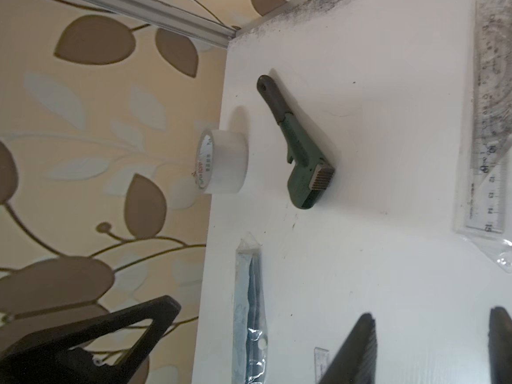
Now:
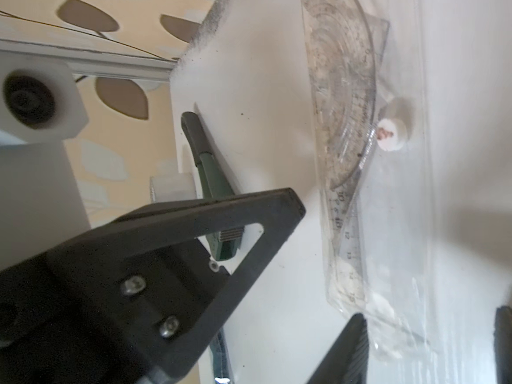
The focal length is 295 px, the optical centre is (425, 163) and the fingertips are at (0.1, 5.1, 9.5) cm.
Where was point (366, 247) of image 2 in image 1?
[511, 188]
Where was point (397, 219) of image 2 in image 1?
out of view
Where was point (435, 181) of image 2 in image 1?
out of view
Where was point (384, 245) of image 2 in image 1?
out of view
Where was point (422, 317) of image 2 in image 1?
out of view
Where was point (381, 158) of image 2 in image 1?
out of view
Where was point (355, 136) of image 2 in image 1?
out of view
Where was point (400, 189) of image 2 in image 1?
out of view
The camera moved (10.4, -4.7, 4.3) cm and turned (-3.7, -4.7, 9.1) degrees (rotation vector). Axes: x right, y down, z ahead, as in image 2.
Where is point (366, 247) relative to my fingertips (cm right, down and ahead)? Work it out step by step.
Match in image 1: (511, 188)
Lens distortion: small
With the camera's turn undone = (511, 188) rotated by (3.7, 4.7, -9.1) degrees = (539, 153)
Parallax in x = 539 - 366 = 173 px
Pixels from centre = 539 - 425 = 114 px
Depth = (focal length * move right - pixels from centre * move ahead) / parallax = (295 * 10.4 - 114 * 4.3) / 173 = (3068 - 490.2) / 173 = 2577.8 / 173 = 14.9 cm
Right of the camera ~ -3.0 cm
Down from the camera ~ 4.0 cm
Offset = (right, down, depth) - fingertips = (-3.0, 4.0, 14.9) - (0.1, 5.1, 9.5) = (-3.1, -1.1, 5.4) cm
Would the fingertips close on that exact spot? no
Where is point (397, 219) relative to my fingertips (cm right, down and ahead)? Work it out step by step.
Match in image 1: out of view, so can't triangulate
Depth ~ 13.0 cm
Right of the camera ~ -1.2 cm
Down from the camera ~ 2.3 cm
Offset = (right, down, depth) - fingertips = (-1.2, 2.3, 13.0) - (0.1, 5.1, 9.5) = (-1.3, -2.8, 3.5) cm
Would the fingertips close on that exact spot? no
